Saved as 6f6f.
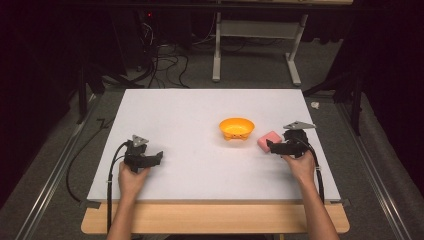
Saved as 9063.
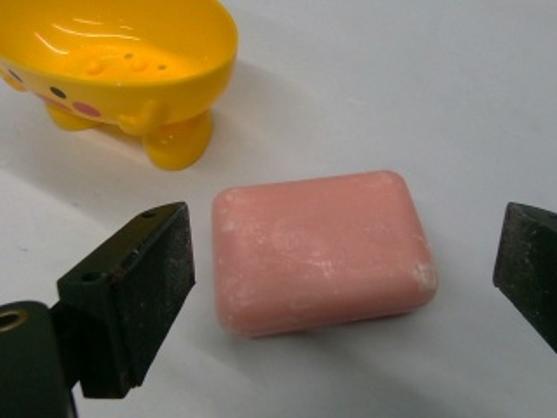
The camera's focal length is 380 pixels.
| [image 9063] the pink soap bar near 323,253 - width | 7.4 cm |
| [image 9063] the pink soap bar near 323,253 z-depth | 13.1 cm |
